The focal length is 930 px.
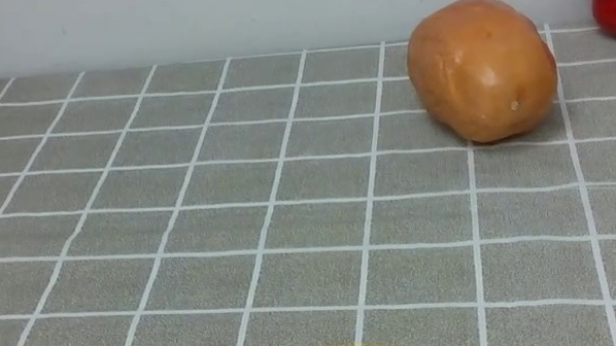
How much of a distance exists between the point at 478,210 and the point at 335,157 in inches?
3.62

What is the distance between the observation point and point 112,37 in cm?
62.5

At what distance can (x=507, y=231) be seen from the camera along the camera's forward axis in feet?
1.371

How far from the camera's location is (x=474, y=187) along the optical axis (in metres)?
0.450

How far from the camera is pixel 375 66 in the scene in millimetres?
576

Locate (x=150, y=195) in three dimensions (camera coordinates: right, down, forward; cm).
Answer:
(-8.3, 1.2, 48.7)

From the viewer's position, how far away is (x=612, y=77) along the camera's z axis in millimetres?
520

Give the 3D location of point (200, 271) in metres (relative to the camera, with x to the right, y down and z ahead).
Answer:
(-0.050, 0.045, 0.425)

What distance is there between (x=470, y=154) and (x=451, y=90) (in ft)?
0.117

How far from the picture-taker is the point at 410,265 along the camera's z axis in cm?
40.8

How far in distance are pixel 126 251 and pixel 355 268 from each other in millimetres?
116

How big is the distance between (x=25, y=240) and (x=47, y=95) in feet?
0.553

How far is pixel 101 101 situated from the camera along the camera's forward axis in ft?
1.939

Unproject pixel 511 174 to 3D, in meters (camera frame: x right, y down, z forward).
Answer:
(0.098, 0.001, 0.456)

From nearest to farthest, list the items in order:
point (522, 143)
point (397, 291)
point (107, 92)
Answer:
point (397, 291)
point (522, 143)
point (107, 92)

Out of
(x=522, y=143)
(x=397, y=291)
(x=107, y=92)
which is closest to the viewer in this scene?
(x=397, y=291)

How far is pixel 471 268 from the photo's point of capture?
0.399 m

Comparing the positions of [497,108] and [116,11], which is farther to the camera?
[116,11]

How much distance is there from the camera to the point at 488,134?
0.465 meters

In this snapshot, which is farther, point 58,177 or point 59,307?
point 58,177

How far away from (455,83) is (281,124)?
115 mm

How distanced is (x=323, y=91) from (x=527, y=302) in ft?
0.735

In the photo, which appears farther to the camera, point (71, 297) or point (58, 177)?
point (58, 177)
